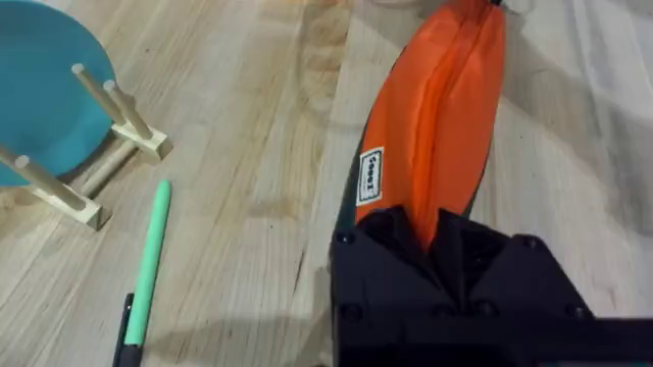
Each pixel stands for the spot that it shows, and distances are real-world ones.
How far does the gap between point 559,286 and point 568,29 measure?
35.5cm

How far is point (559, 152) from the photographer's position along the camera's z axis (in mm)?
301

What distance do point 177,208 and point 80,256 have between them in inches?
2.71

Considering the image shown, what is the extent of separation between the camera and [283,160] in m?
0.290

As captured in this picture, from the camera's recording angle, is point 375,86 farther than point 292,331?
Yes

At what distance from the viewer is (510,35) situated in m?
0.363

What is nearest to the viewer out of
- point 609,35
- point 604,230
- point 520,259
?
point 520,259

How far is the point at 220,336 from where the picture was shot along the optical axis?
9.05 inches

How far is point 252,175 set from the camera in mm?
283

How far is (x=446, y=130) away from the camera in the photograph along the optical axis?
0.640ft

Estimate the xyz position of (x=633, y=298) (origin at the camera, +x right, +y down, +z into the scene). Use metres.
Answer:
(0.207, 0.074, 0.249)

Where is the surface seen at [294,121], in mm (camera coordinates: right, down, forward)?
(-24, -54, 307)

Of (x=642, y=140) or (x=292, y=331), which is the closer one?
(x=292, y=331)

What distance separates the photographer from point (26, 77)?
0.225 meters

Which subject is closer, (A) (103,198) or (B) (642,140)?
(A) (103,198)

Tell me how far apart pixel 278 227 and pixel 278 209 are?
14 millimetres

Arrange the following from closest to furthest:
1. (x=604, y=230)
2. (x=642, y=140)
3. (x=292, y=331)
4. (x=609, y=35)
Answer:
(x=292, y=331), (x=604, y=230), (x=642, y=140), (x=609, y=35)

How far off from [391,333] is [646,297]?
244 millimetres

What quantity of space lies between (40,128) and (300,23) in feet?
0.771

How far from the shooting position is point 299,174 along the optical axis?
28.4cm

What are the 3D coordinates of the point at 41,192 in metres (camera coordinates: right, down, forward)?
(-0.196, 0.003, 0.258)

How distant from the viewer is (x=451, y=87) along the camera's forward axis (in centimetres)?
19.9

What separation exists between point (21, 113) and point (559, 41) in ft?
1.473
